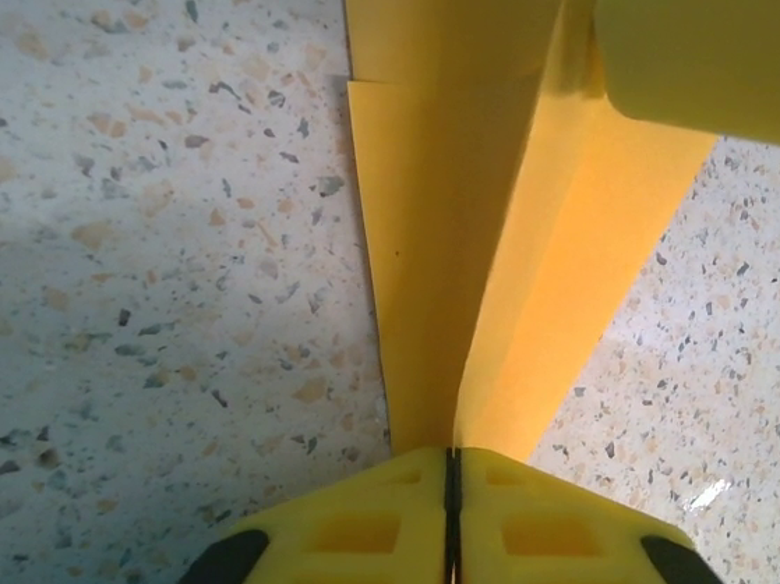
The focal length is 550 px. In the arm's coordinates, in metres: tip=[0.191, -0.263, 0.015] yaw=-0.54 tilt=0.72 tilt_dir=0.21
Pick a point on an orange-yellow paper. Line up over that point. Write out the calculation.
Orange-yellow paper: at (519, 202)
Where the gripper would land: (433, 462)
Gap right in the image ≈ 0.012 m
Gap up in the image ≈ 0.047 m
Image right, in the arm's axes = (cos(yaw), sin(yaw)) = (cos(-0.54), sin(-0.54)) = (0.858, -0.514)
Image up, in the arm's axes = (-sin(yaw), cos(yaw)) = (0.514, 0.858)
Move = gap right × image right + gap up × image up = 0.012 × (0.858, -0.514) + 0.047 × (0.514, 0.858) = (0.034, 0.034) m
New position = tip + move = (0.191, -0.263) + (0.034, 0.034) = (0.225, -0.229) m
Length of the move = √(0.034² + 0.034²) = 0.048 m
Lined up to begin with (within 0.02 m)? 0.048 ≥ 0.02, so no
